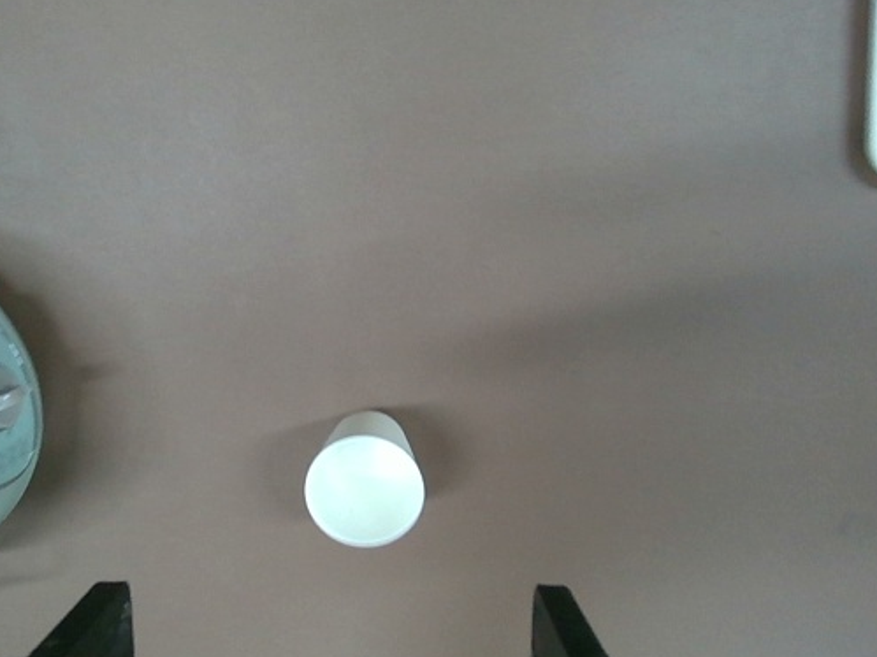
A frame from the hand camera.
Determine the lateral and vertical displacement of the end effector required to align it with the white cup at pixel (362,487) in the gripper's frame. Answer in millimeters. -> Go 2 millimeters to the right and 41 millimeters down.
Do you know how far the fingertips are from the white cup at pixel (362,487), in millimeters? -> Something like 273 millimeters.
